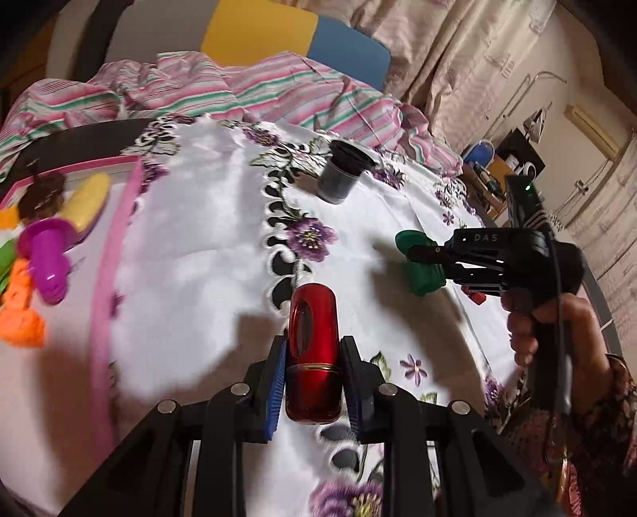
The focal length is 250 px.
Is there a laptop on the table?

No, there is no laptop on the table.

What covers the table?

A white cloth with floral embroidery covers the table.

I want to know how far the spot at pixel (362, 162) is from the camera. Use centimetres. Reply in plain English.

That's 23.9 centimeters.

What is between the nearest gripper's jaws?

A shiny red cylinder

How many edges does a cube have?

A cube has twelve edges.

